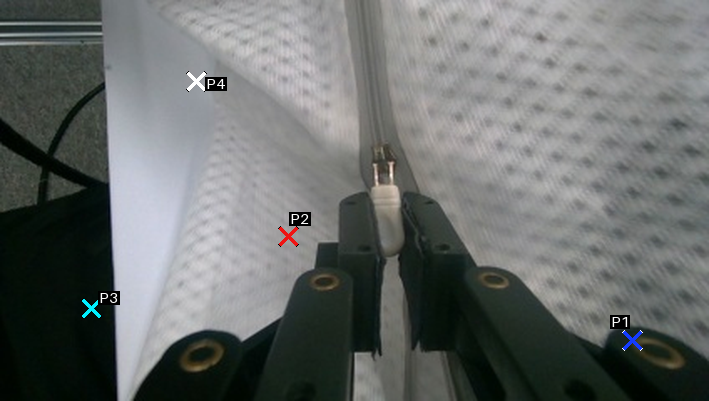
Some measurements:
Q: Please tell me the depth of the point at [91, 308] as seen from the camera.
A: 208mm
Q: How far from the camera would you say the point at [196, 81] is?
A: 191mm
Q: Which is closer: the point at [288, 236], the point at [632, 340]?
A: The point at [632, 340]
